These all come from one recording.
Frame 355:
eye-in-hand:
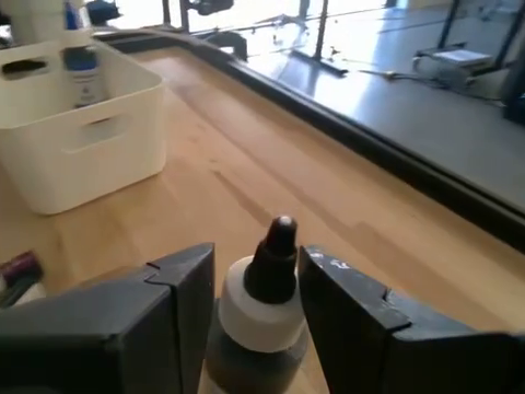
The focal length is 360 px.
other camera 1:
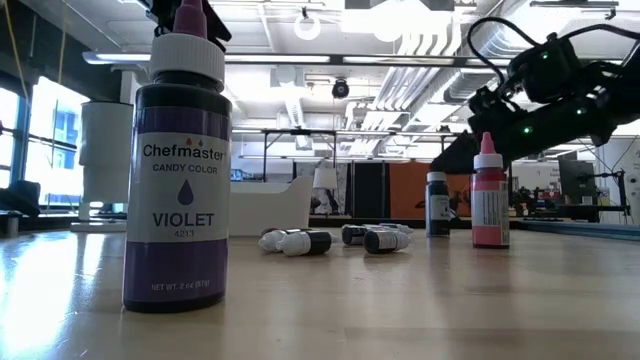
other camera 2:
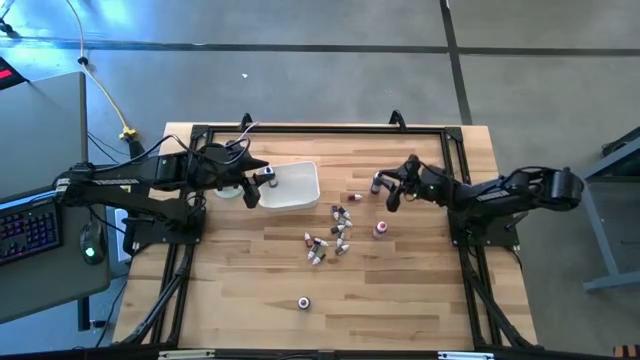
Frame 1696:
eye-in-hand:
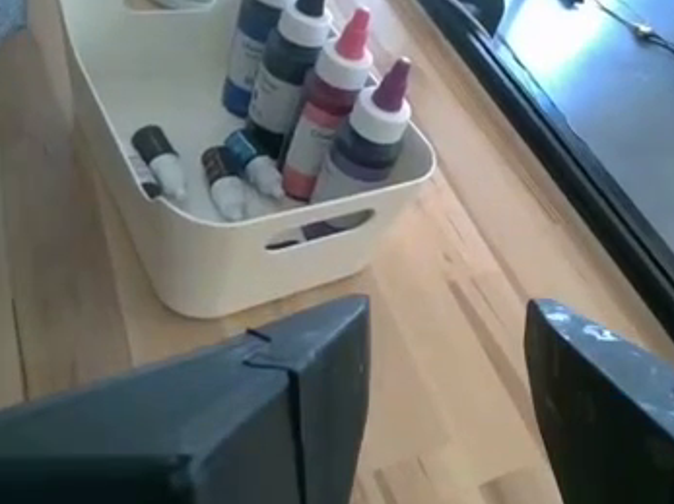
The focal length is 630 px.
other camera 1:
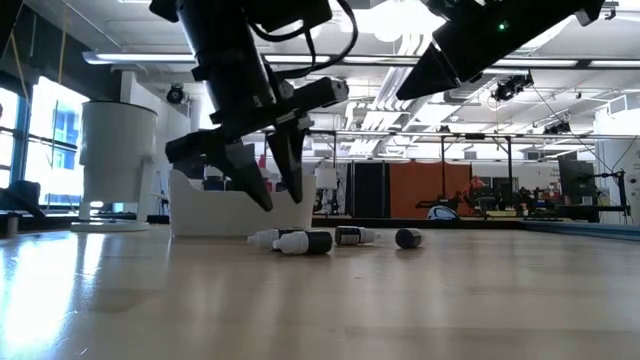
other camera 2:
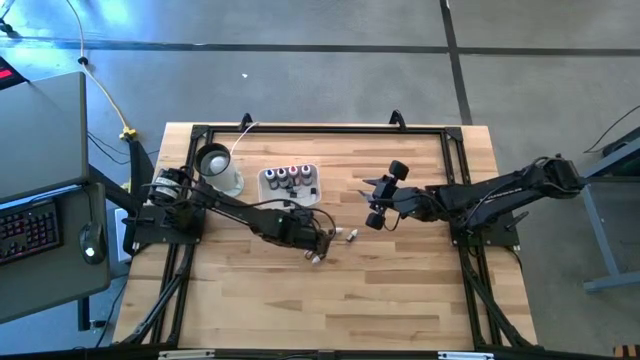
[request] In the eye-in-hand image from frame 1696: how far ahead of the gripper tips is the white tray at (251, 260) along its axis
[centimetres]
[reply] It's 16.5cm.
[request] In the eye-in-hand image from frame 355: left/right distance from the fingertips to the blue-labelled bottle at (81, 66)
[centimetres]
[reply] Estimate: 16.1cm left.
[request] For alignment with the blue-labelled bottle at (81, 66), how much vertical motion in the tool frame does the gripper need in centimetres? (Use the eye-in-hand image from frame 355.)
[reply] 5.5cm up in the tool frame.
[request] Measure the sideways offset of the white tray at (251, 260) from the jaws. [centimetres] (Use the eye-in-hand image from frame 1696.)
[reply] Should be 7.7cm left.
